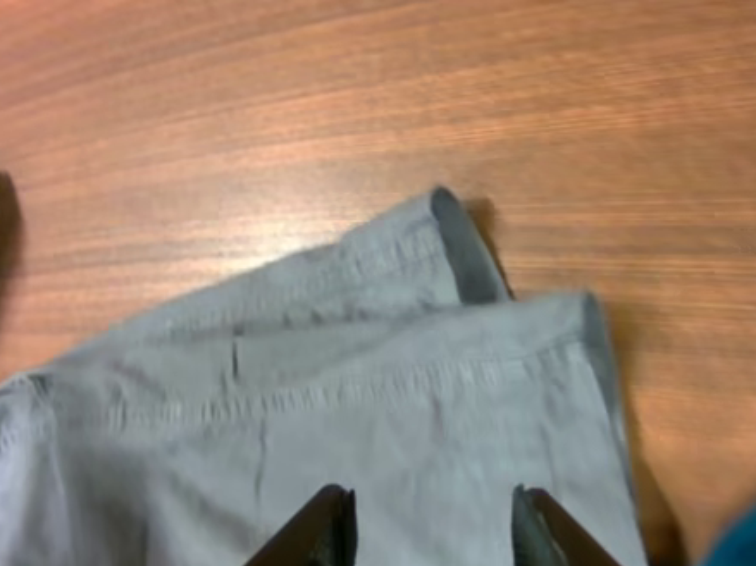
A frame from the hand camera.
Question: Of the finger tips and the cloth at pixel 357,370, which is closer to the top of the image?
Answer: The cloth at pixel 357,370 is closer to the top edge than the finger tips.

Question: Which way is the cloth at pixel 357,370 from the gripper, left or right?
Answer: To reach the cloth at pixel 357,370, the hand has to go left.

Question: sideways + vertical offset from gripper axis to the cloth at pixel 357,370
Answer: To center the cloth at pixel 357,370 on the tool axis, the gripper moves 0.038 m to the left and 0.067 m down.

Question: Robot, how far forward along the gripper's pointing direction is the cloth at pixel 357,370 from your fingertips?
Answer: The forward offset of the cloth at pixel 357,370 from the gripper's fingertips along the approach axis is 0.158 m.

